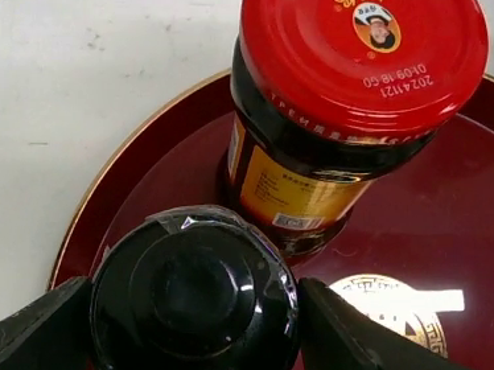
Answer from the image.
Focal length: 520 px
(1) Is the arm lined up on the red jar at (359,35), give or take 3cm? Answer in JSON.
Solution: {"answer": false}
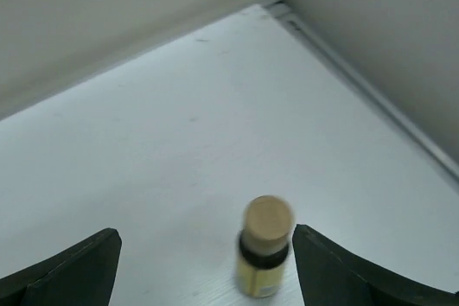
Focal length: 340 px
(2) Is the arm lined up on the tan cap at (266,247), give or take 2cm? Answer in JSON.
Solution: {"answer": false}
